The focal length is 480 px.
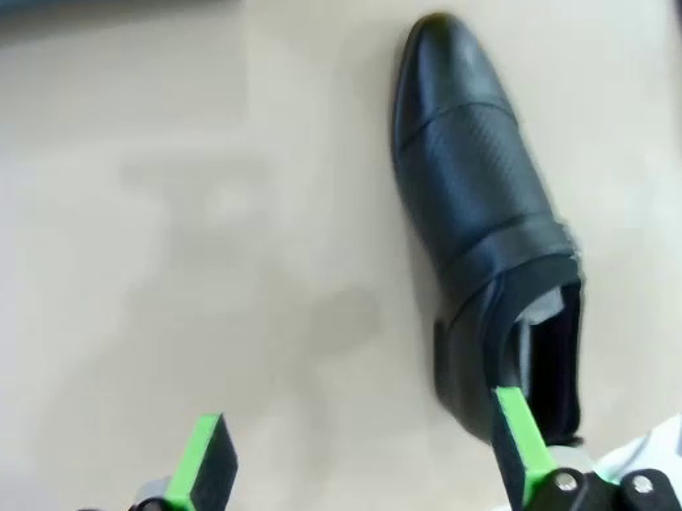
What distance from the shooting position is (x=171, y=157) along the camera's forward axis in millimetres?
247

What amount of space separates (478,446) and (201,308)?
0.23 m

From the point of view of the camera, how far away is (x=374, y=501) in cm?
31.0

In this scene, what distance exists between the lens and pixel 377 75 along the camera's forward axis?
28.1 cm

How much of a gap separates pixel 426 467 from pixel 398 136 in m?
0.23

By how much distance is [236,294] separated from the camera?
0.27 metres

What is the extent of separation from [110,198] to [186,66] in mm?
85

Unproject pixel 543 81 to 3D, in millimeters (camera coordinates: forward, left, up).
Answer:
(322, -152, 133)

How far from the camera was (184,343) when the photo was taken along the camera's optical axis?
0.848 feet

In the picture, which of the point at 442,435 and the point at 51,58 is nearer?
the point at 51,58

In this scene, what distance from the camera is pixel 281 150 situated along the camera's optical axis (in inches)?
10.51

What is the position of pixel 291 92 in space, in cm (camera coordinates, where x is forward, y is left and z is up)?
(26.5, 2.9, 9.5)

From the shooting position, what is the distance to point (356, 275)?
0.29 metres

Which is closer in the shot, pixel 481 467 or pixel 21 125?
pixel 21 125

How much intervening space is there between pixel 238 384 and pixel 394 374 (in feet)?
0.33

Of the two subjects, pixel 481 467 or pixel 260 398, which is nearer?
pixel 260 398

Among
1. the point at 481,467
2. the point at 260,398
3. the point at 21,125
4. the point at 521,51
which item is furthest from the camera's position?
the point at 481,467

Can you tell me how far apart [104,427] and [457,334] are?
0.21m

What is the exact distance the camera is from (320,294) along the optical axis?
0.28 m

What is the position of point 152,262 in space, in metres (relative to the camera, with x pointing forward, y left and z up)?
(0.249, 0.104, -0.003)

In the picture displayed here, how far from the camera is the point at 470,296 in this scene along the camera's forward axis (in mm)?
242

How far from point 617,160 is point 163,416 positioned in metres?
0.40

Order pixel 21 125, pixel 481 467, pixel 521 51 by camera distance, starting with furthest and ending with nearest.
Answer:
pixel 481 467 > pixel 521 51 > pixel 21 125
